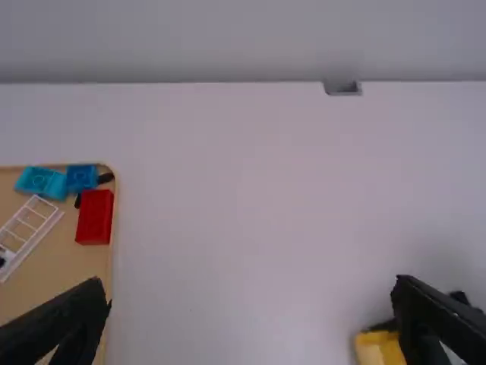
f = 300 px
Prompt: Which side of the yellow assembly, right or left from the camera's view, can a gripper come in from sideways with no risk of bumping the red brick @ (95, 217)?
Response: Right.

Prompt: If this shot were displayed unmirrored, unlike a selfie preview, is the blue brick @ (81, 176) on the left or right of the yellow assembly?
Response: Left.

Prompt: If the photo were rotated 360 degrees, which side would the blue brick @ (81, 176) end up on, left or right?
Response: Left.

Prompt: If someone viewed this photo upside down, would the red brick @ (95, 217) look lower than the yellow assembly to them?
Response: Yes.

